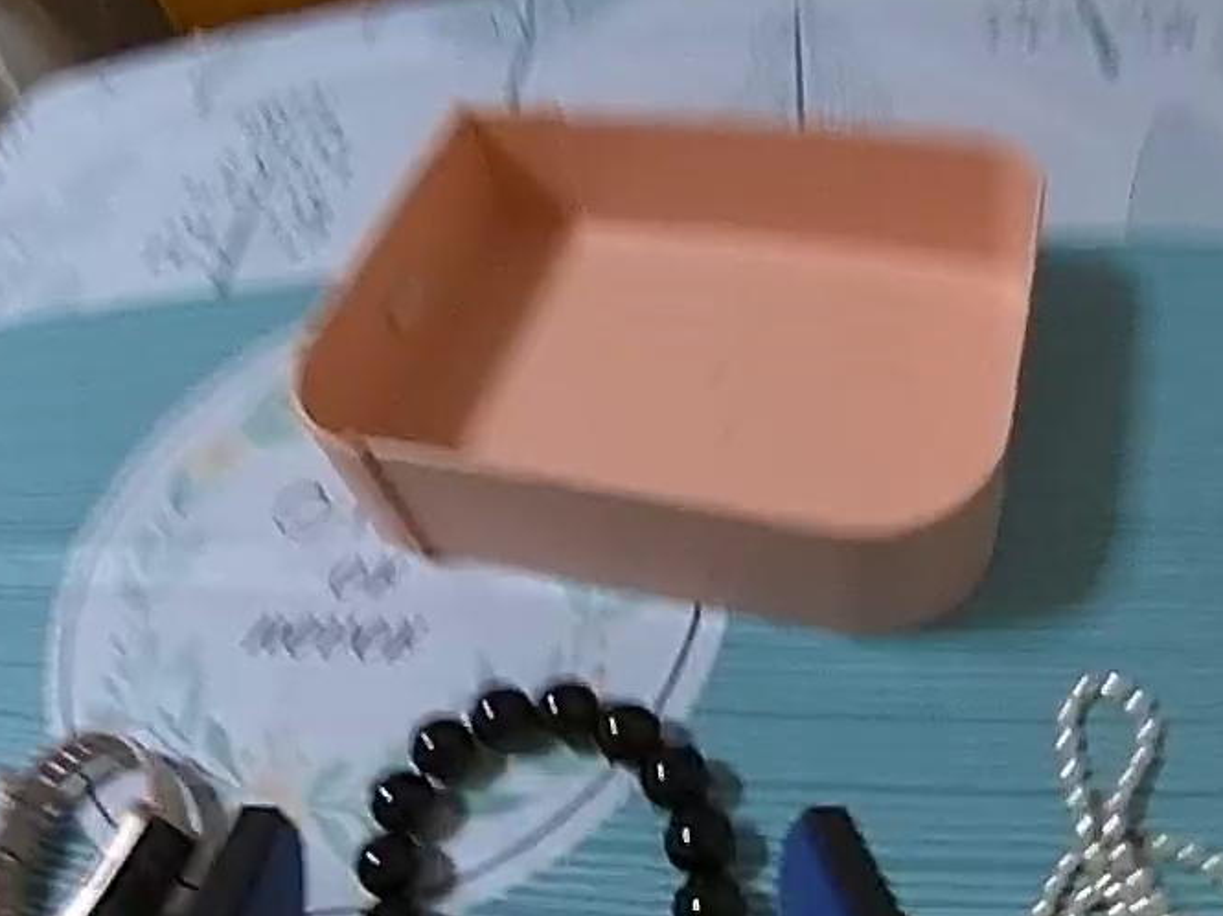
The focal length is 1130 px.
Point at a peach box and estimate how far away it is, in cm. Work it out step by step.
Pixel: (725, 363)
Edges: (331, 298), (1016, 401)
Span in pixels = √((1016 − 331)² + (401 − 298)²) = 693 px
True span ≈ 18.8 cm
Depth = focal length × true span ÷ span in pixels = 1130 × 18.8 ÷ 693 = 30.7 cm
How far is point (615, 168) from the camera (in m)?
0.33
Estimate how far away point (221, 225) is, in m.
0.43
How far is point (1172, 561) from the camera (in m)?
0.24
